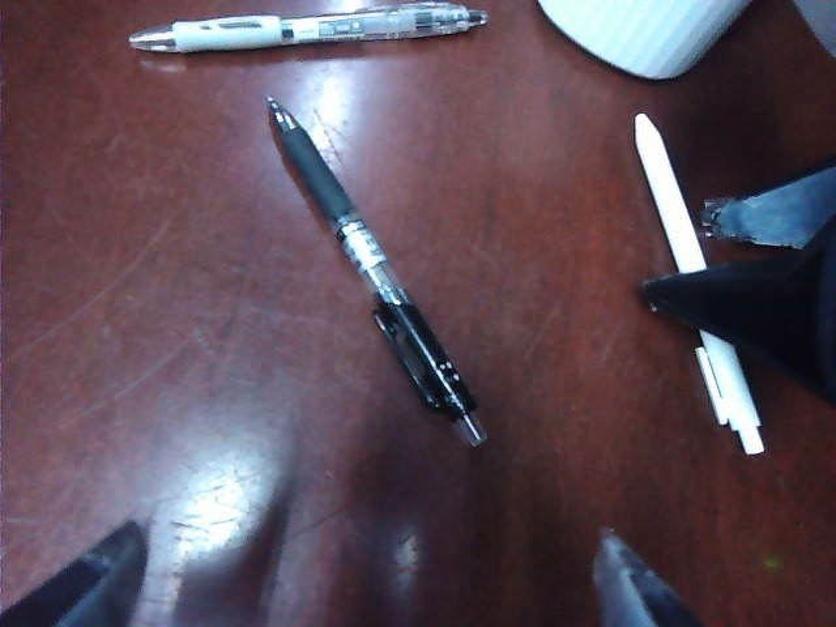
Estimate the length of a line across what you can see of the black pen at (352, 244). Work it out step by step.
Actual span ≈ 15.2 cm
Edges: (267, 105), (477, 445)
Span in the image = √((477 − 267)² + (445 − 105)²) = 400 px
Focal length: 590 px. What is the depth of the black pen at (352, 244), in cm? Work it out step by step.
Depth = focal length × actual span ÷ span in the image = 590 × 15.2 ÷ 400 = 22.4 cm
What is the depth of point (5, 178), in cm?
21.3
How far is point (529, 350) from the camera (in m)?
0.225
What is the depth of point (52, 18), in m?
0.234
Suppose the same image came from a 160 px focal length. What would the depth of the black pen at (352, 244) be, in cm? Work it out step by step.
Depth = focal length × actual span ÷ span in the image = 160 × 15.2 ÷ 400 = 6.1 cm
